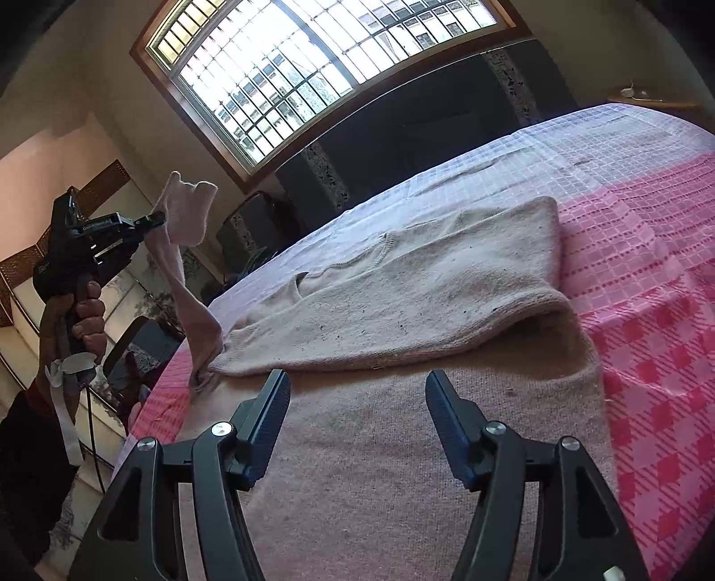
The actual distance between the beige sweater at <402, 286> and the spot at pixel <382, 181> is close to 112.9 centimeters.
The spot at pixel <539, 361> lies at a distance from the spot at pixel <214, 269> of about 235.4 centimeters.
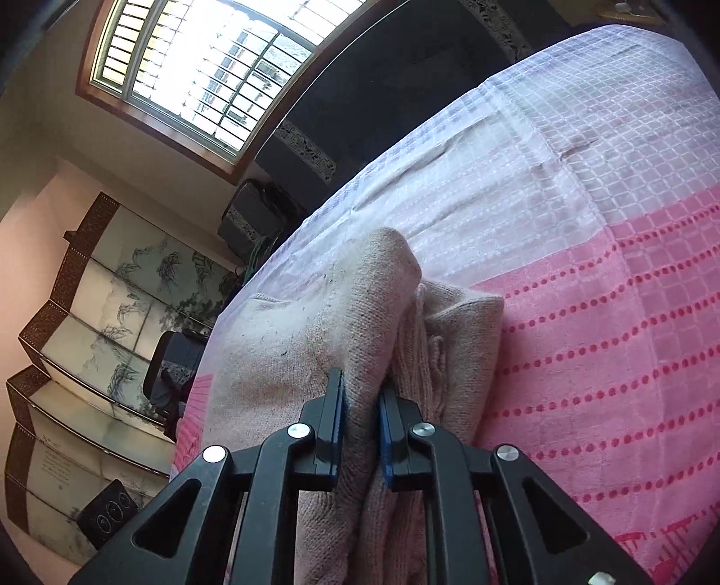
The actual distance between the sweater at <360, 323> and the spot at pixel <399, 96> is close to 101.2 centimeters.
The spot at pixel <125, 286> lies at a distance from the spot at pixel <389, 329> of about 235.8 centimeters.
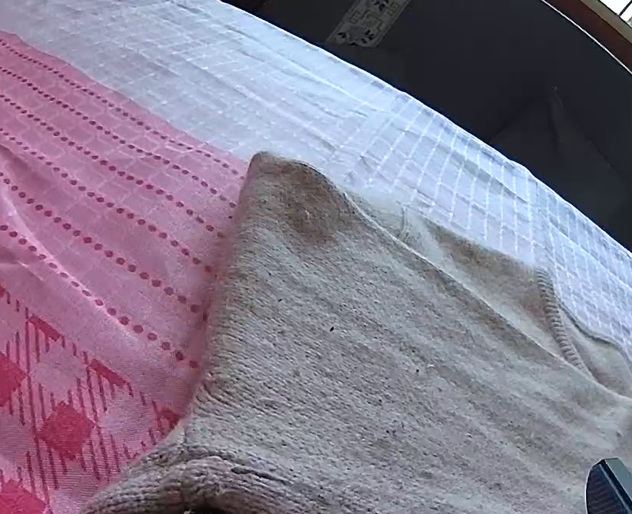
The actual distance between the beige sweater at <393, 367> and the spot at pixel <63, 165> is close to 15.7 centimeters.
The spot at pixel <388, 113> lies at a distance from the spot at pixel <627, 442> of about 30.4 centimeters.
